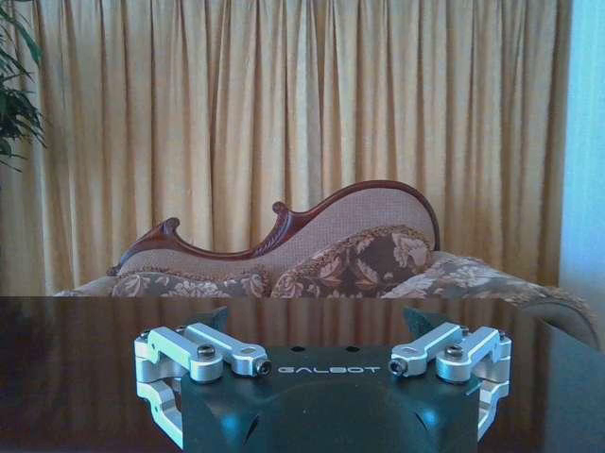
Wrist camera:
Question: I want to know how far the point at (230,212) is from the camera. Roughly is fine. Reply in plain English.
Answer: The range from the camera to the point at (230,212) is 247 cm.

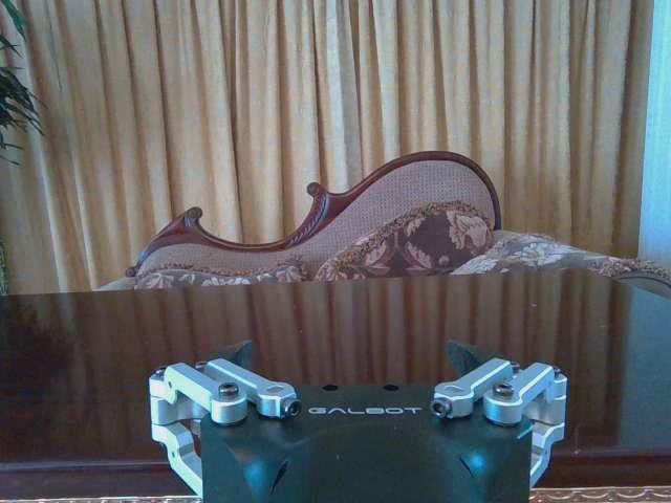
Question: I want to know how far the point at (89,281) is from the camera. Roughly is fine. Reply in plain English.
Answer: The range from the camera to the point at (89,281) is 245 cm.

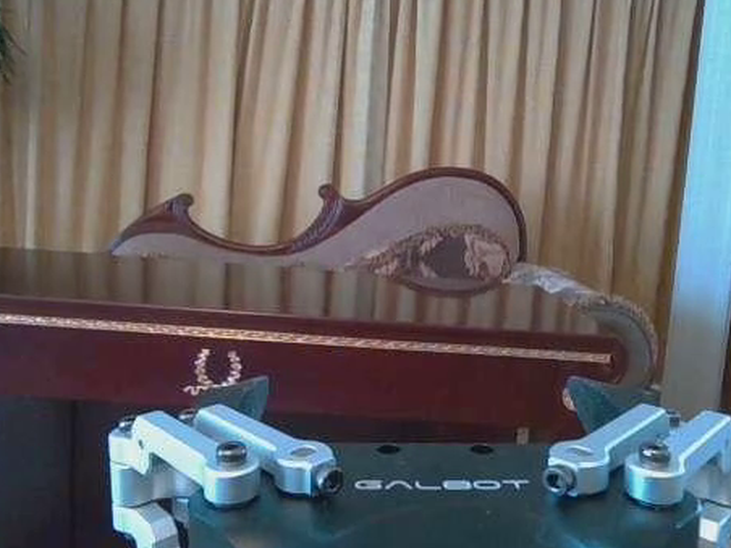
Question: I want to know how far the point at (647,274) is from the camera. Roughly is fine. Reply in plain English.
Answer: The range from the camera to the point at (647,274) is 319 cm.

